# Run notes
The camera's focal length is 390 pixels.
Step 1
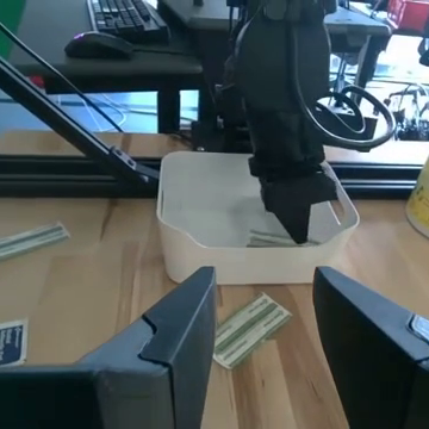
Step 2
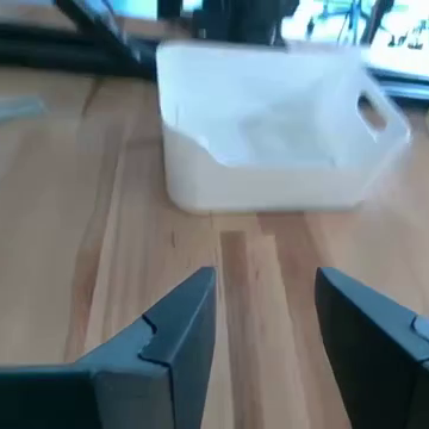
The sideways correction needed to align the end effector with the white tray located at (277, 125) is three centimetres to the right.
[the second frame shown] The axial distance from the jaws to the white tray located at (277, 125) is thirty-three centimetres.
